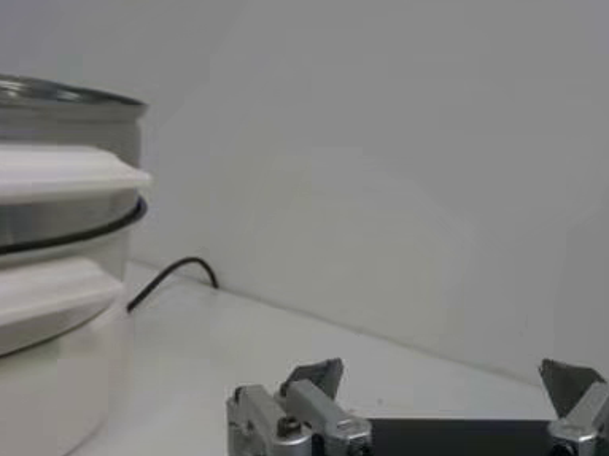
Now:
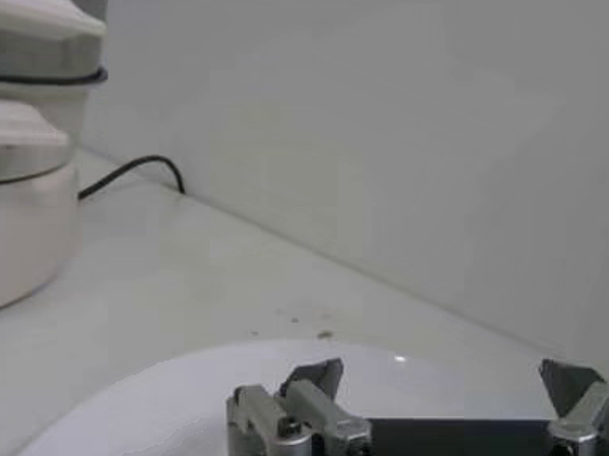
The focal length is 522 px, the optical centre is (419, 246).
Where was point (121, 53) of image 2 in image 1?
[146, 161]
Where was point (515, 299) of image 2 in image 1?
[562, 355]
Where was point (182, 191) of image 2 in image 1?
[215, 286]
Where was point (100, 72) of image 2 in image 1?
[140, 203]
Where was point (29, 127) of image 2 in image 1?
[91, 284]
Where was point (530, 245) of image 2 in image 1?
[569, 300]
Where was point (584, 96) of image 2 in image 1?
[601, 149]
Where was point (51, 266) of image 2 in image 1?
[112, 397]
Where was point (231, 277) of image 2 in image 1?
[279, 373]
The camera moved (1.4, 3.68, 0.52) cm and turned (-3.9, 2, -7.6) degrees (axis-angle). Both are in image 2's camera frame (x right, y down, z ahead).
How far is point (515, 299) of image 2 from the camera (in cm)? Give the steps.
Same point in image 1: (562, 355)
Lens distortion: small
Corrected for the turn = (562, 355) rotated by (3.9, -2, 7.6) degrees = (528, 334)
Disparity in y = 334 − 299 = 35 px
Pixels from centre = 334 − 246 = 88 px
Depth = (focal length × move down − pixels from centre × move ahead) ÷ disparity = (522 × 3.68 − 88 × 0.52) ÷ 35 = (1920.96 − 45.76) ÷ 35 = 1875.2 ÷ 35 = 53.6 cm
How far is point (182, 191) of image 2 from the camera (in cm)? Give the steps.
Same point in image 1: (215, 286)
Lens distortion: small
Corrected for the turn = (215, 286) rotated by (3.9, -2, 7.6) degrees = (193, 222)
Disparity in y = 222 − 191 = 31 px
Pixels from centre = 222 − 246 = -24 px
Depth = (focal length × move down − pixels from centre × move ahead) ÷ disparity = (522 × 3.68 − (-24) × 0.52) ÷ 31 = (1920.96 − (-12.48)) ÷ 31 = 1933.44 ÷ 31 = 62.4 cm
